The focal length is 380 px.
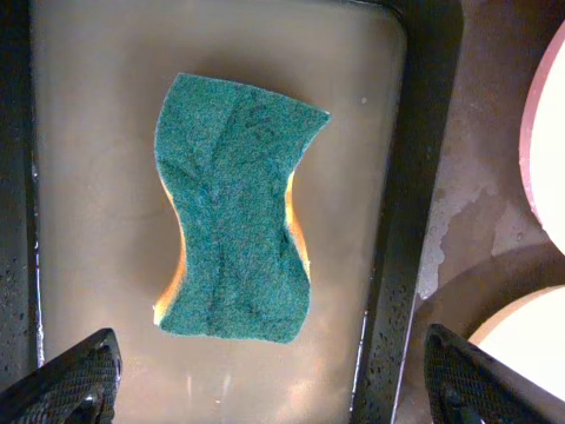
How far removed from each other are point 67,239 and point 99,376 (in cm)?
12.5

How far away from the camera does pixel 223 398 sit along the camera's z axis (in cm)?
21.8

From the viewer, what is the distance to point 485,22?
0.20m

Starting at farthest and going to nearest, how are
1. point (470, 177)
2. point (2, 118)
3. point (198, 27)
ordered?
point (470, 177) > point (198, 27) > point (2, 118)

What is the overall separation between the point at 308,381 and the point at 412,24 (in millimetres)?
198

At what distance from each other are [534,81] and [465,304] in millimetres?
129

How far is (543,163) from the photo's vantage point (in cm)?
21.0

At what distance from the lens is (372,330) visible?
21.4cm

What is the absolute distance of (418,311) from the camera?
22.7 cm

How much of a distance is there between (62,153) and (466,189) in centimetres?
21.2

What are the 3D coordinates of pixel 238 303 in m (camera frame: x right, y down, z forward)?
(-0.020, 0.042, 0.176)

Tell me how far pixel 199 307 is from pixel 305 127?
0.09 meters

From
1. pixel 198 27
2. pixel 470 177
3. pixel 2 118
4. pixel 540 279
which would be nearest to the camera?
pixel 2 118

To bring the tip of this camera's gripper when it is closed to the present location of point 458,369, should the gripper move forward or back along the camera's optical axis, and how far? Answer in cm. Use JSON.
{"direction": "back", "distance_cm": 1.7}

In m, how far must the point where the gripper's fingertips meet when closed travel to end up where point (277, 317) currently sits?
0.09

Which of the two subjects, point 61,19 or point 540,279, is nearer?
point 61,19

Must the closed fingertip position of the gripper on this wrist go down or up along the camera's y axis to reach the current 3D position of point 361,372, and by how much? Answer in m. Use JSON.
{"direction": "down", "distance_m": 0.059}

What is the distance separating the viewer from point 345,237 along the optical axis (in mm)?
208

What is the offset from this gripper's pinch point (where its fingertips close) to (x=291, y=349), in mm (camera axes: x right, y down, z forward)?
(8, 44, 122)

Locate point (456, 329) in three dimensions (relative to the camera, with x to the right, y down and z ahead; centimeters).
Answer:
(10.5, 7.1, 23.3)

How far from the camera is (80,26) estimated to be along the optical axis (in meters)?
0.17

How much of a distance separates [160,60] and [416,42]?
0.398 feet

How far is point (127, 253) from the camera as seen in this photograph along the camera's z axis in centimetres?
19.4

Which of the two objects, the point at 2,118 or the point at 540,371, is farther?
the point at 540,371

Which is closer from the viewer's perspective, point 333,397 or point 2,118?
point 2,118

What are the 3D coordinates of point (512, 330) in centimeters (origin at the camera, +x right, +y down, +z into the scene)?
(13.8, 7.1, 23.0)

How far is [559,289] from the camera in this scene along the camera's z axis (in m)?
0.23
